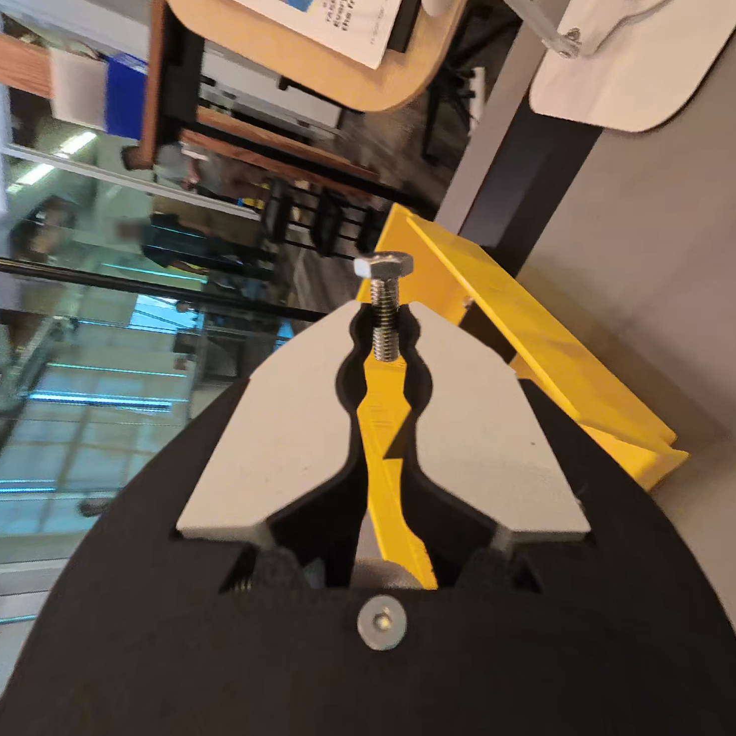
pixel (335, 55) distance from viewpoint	0.25 meters
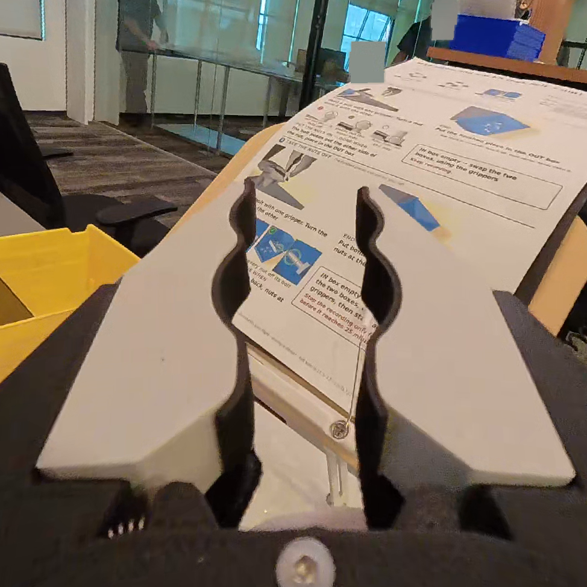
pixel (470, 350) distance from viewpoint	0.08 meters
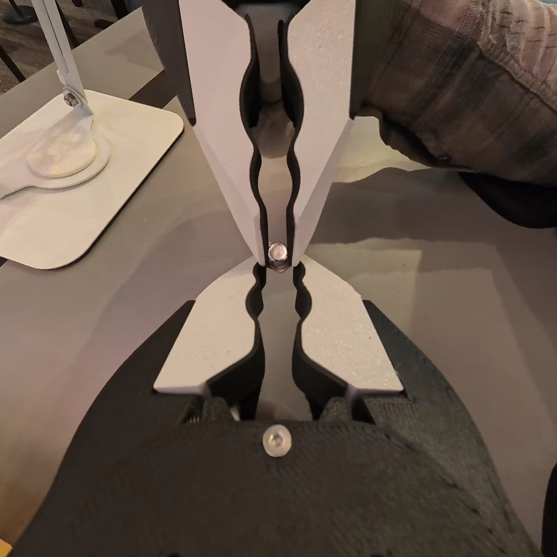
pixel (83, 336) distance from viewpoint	0.18 meters
